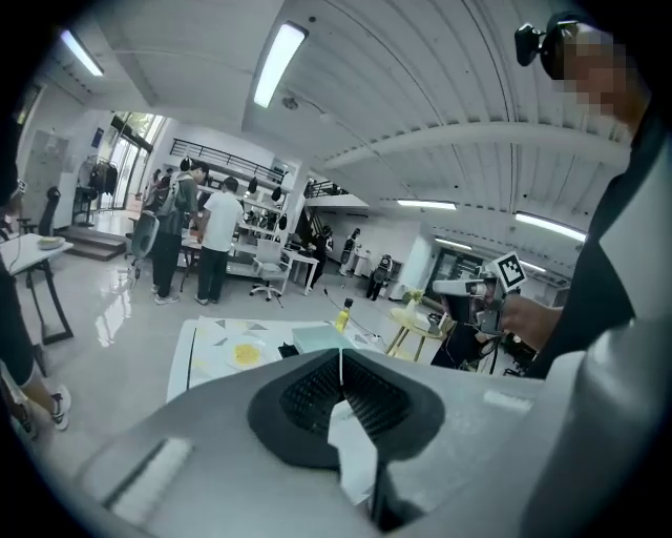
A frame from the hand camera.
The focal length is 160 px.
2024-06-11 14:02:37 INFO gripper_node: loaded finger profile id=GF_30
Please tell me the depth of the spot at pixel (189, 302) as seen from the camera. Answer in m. 1.52
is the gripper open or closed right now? closed, or nearly so
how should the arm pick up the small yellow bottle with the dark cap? grip its body, keep upright
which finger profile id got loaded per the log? GF_30
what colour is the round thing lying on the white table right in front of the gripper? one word yellow
